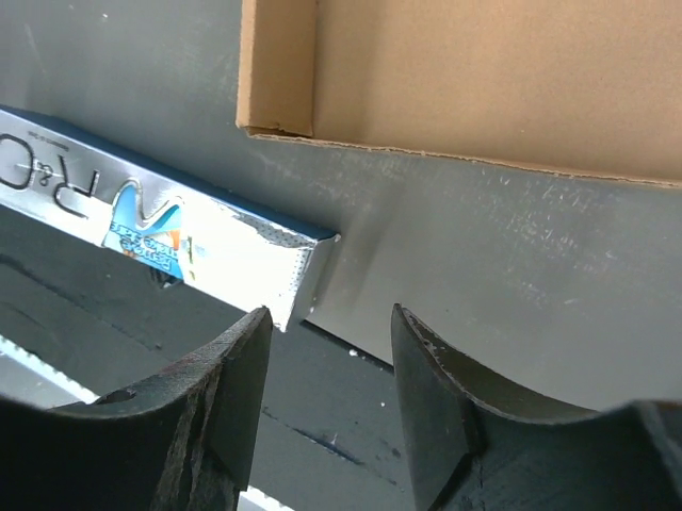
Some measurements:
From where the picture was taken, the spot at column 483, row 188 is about 19.5 centimetres away.
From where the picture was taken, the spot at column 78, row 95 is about 23.4 centimetres away.
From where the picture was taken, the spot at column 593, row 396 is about 20.4 centimetres away.
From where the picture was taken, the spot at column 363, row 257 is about 21.6 centimetres away.
